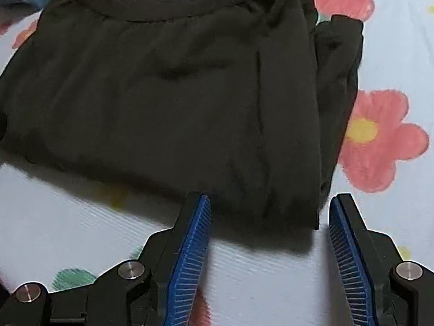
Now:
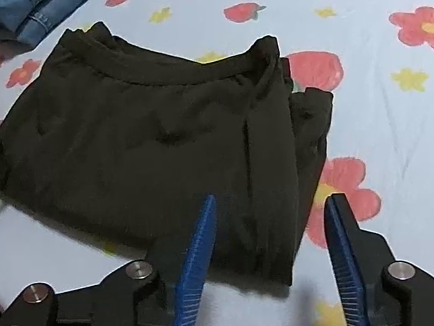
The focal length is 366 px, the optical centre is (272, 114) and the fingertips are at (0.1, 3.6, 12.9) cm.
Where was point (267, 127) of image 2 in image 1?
[281, 57]
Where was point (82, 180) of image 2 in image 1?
[82, 125]
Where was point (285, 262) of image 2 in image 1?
[307, 208]
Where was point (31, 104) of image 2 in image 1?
[28, 54]
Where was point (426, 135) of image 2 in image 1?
out of view
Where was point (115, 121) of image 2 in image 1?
[115, 61]
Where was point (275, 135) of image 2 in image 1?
[290, 64]
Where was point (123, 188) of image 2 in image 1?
[130, 132]
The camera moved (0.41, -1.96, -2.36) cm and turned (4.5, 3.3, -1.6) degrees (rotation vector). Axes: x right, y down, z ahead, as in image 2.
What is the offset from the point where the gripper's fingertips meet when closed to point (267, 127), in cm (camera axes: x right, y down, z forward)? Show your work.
Same point in image 1: (281, 57)
Lens distortion: small
Corrected for the turn = (281, 57) rotated by (-4.5, -3.3, 1.6) degrees = (261, 86)
Shift in y = 86 − 127 = -41 px
Pixels from centre = 86 − 114 = -28 px
Depth = (focal length × move down − pixels from centre × move ahead) ÷ shift = (366 × (-1.96) − (-28) × (-2.36)) ÷ (-41) = (-717.36 − 66.08) ÷ (-41) = -783.44 ÷ (-41) = 19.1 cm
Right of the camera = (x − centre x) × depth ÷ focal length = (267 − 272) × 19.1 ÷ 366 = -0.3 cm
Down from the camera = (y − centre y) × depth ÷ focal length = (127 − 114) × 19.1 ÷ 366 = 0.7 cm
Offset = (right, down, depth) − fingertips = (-0.3, 0.7, 19.1) − (0.1, 3.6, 12.9) = (-0.4, -2.9, 6.2) cm
Is that point where the fingertips would close? no
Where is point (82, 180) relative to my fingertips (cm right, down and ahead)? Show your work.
Same point in image 1: (82, 125)
Lens distortion: too large to triangulate
Depth by eye ≈ 17.8 cm
Right of the camera ≈ -10.4 cm
Down from the camera ≈ 3.6 cm
Offset = (right, down, depth) − fingertips = (-10.4, 3.6, 17.8) − (0.1, 3.6, 12.9) = (-10.5, 0.0, 4.9) cm
Is that point where the fingertips would close? no
